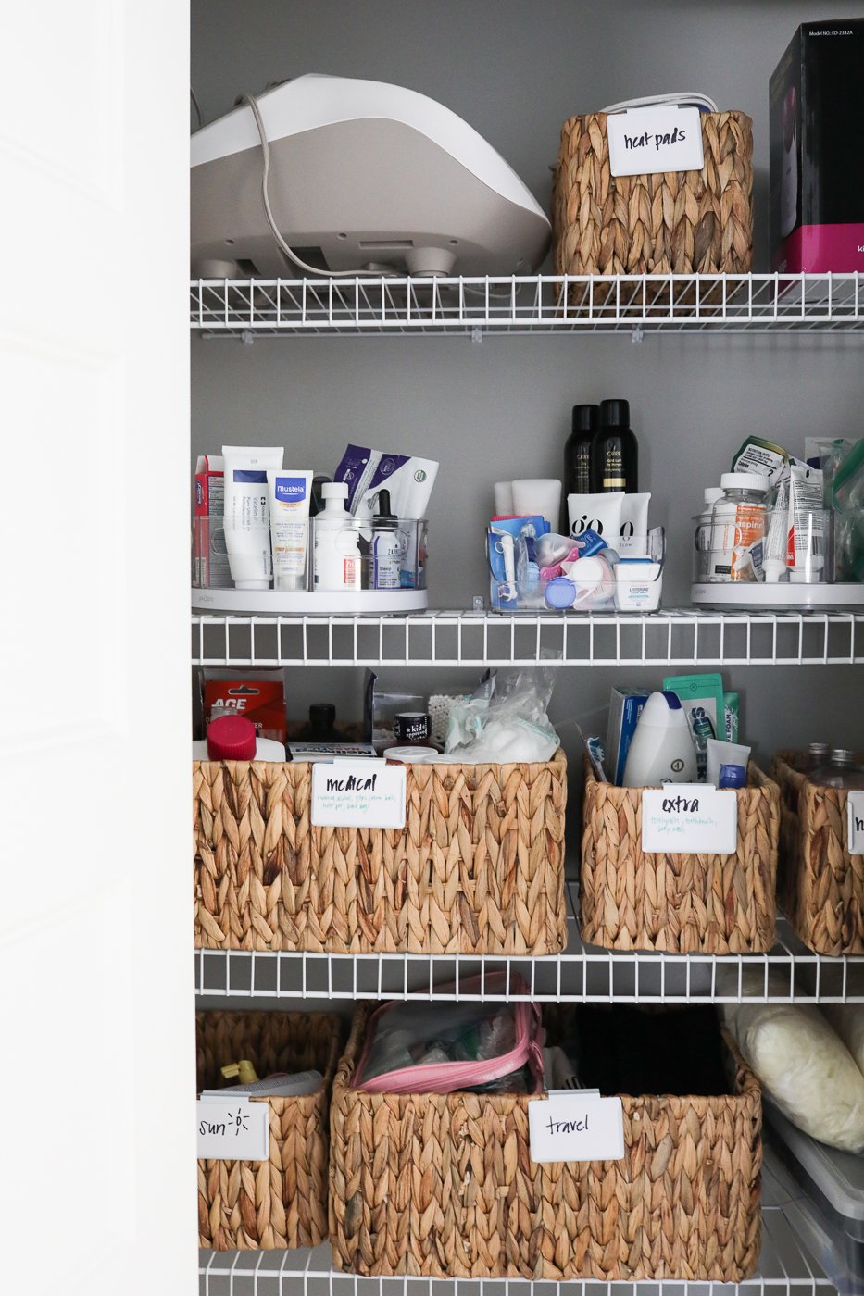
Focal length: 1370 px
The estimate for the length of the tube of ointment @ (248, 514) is 0.15 metres.
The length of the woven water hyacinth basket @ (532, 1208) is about 0.44 metres.
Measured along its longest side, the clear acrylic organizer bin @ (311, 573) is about 0.25 metres.
